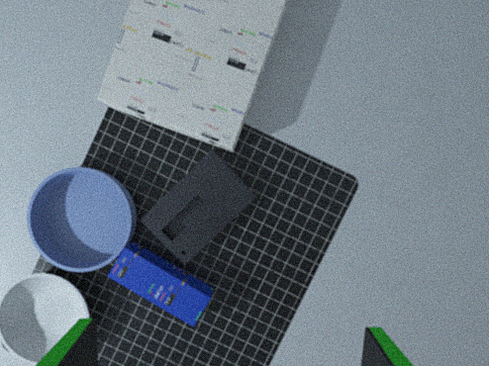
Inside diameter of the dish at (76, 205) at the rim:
10.3cm
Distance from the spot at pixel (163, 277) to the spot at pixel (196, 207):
8.3cm
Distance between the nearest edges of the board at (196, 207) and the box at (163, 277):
1.0cm
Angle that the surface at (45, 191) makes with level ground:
84 degrees
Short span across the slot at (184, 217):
1.7cm
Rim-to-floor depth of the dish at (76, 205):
2.5cm
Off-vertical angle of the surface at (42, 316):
90 degrees
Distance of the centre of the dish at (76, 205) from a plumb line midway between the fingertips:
16.5cm
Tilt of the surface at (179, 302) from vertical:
90 degrees
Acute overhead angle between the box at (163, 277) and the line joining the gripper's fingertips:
29 degrees
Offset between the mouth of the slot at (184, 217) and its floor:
1.5cm
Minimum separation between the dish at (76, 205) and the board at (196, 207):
0.7cm
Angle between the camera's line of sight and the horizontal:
89 degrees
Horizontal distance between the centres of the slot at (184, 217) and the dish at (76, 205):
11.0cm
